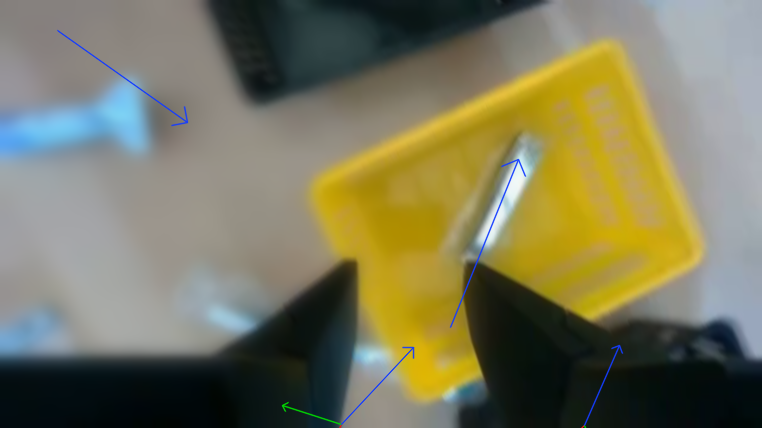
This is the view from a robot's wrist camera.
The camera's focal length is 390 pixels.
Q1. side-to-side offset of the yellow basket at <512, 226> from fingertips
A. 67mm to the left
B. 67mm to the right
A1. B

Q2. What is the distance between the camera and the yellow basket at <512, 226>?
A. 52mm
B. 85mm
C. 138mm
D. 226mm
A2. D

